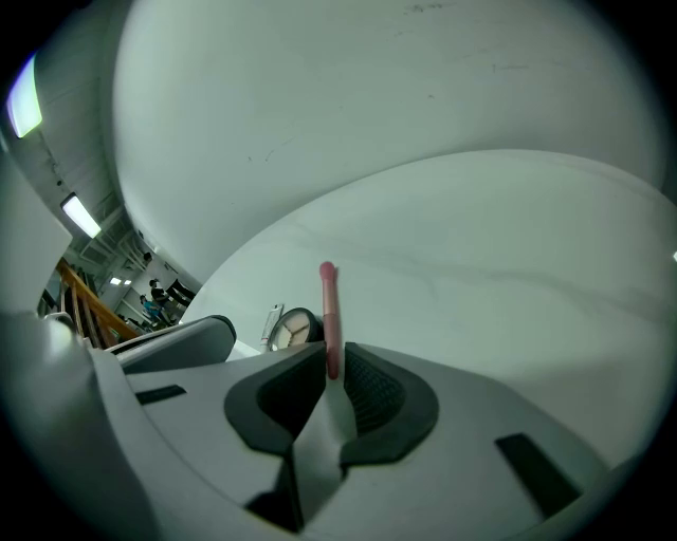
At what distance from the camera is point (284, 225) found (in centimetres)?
42.0

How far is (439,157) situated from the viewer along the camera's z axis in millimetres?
266

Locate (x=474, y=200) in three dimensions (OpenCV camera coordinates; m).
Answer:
(0.162, -0.078, 0.145)

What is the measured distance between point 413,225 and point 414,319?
4.39 inches

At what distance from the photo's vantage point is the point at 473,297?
90 mm

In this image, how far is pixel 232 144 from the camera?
15.17 inches

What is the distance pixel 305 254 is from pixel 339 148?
0.953 feet

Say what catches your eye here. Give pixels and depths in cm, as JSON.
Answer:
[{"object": "round compact", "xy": [293, 330], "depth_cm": 13.2}, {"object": "pink stick", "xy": [330, 308], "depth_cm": 14.1}]

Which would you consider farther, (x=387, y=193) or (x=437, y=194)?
(x=387, y=193)

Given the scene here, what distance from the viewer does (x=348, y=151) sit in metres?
0.339

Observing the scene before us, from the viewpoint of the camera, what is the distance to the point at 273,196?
0.506m

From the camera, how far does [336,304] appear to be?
0.147 metres

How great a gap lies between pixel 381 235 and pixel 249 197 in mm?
571

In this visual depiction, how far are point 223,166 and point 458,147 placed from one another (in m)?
0.716

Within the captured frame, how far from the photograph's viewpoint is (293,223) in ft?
1.271

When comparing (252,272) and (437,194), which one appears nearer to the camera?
(437,194)

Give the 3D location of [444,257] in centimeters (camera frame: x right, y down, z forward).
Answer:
(9.4, -0.8, 12.3)

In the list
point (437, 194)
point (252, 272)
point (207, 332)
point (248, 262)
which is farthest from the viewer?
point (248, 262)
